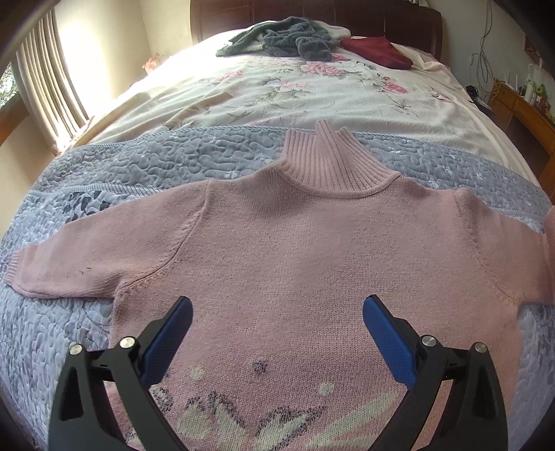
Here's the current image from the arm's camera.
<question>Is the gap between the camera and the grey quilt @ (146, 167) smaller than 0.2 m?</question>
<answer>No</answer>
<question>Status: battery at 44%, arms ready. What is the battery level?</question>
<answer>The battery is at 44%.</answer>
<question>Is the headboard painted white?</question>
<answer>No, the headboard is dark brown.</answer>
<question>What is the distance between the grey quilt @ (146, 167) and the collar @ (333, 163), measured point to point?</question>
<answer>Approximately 0.301 m</answer>
<question>what depth is the collar @ (333, 163) at</question>
<answer>Approximately 0.272 m</answer>
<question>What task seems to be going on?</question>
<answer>A sweater seems to be being spread out on a bed, perhaps for folding.</answer>
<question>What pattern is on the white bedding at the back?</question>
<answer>Pink flowers</answer>
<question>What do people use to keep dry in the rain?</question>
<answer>An umbrella or raincoat</answer>
